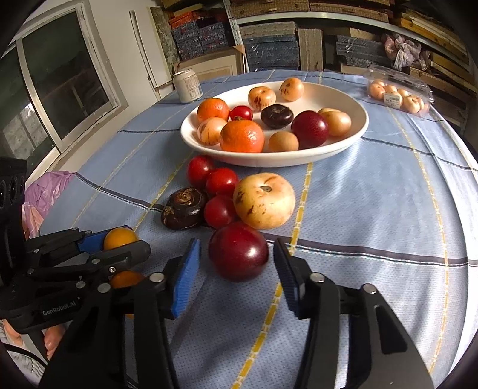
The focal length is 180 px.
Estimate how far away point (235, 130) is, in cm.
16.7
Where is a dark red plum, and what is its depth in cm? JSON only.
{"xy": [238, 250], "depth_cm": 10.4}
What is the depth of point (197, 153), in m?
0.243
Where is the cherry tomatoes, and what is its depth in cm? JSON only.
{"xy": [220, 210], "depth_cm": 14.1}
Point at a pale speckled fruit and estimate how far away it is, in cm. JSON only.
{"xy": [263, 200], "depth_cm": 12.1}
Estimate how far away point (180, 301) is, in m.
0.071
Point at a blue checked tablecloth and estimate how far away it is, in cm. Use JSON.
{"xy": [373, 209], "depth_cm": 12.9}
